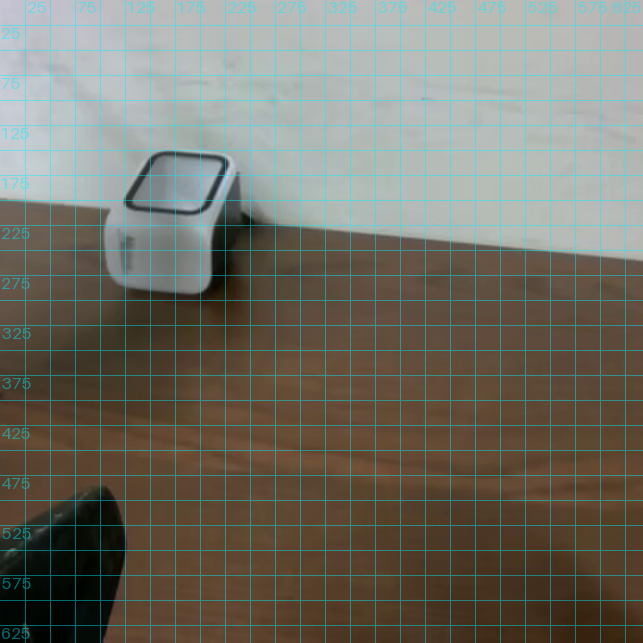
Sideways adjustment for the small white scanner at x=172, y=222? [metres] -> 0.183 meters to the left.
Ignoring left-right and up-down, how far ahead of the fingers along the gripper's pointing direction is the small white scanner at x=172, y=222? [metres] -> About 0.372 meters.
